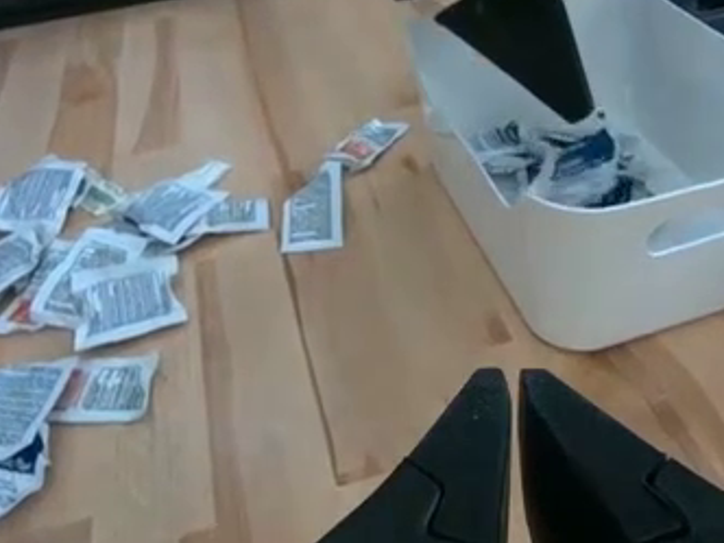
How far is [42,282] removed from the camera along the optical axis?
1.240 ft

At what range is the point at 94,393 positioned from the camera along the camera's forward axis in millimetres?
316

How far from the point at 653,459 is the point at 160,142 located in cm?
45.3

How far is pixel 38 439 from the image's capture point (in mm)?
298

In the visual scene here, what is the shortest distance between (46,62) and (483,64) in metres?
0.386

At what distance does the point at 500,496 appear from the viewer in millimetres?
68

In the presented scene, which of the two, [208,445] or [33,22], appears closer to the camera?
[208,445]

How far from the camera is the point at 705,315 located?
0.290 metres

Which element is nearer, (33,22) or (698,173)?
(698,173)

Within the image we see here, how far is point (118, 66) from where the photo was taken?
588 millimetres

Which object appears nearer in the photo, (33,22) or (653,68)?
(653,68)

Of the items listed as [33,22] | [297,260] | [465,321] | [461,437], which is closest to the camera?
[461,437]

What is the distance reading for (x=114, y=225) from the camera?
1.354 ft

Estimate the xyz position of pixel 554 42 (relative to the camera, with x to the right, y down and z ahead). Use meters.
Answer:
(0.080, -0.095, 0.289)

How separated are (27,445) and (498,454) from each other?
0.872ft

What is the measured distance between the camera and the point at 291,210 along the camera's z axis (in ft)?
1.305

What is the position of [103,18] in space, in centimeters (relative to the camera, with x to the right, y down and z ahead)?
(-22.8, -22.6, 67.7)

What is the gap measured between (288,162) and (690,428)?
28.0 centimetres

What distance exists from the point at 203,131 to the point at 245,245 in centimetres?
13.5

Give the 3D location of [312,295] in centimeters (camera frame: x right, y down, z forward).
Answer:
(-2.2, 1.2, 34.6)

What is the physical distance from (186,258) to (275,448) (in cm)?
13.7

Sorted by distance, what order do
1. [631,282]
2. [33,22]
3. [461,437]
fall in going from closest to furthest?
[461,437]
[631,282]
[33,22]

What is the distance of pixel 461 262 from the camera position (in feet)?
1.142
